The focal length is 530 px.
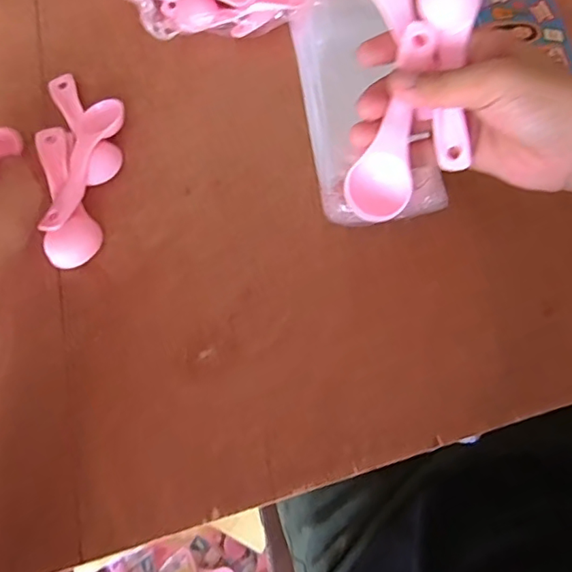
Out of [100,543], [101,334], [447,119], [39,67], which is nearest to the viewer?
[447,119]

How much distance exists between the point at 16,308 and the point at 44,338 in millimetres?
31

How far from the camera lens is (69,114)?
1.425 ft

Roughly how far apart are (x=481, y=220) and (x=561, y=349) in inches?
4.08

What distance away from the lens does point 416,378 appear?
35.0 cm

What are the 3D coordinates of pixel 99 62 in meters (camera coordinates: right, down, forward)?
(-0.161, -0.197, 0.457)

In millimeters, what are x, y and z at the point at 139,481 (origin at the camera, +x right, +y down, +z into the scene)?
(-87, 116, 359)

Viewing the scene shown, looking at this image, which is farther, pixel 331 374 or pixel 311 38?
pixel 311 38

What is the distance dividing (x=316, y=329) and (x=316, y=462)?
82mm

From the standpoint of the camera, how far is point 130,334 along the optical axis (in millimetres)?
387

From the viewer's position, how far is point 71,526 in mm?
359

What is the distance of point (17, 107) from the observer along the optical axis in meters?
0.459

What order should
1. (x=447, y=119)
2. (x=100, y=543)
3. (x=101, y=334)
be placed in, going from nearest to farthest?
(x=447, y=119)
(x=100, y=543)
(x=101, y=334)

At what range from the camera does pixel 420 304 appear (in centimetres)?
36.3

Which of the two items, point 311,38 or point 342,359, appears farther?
point 311,38

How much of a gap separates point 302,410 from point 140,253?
0.163 metres

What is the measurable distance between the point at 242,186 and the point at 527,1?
0.869 feet

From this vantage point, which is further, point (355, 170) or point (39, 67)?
point (39, 67)

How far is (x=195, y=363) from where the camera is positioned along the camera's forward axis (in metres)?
0.376

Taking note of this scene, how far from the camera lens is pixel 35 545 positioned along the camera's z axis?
356mm

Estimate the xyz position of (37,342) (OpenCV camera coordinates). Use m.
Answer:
(-0.166, 0.034, 0.391)

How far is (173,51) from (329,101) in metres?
0.157

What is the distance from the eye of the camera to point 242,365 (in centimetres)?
37.2
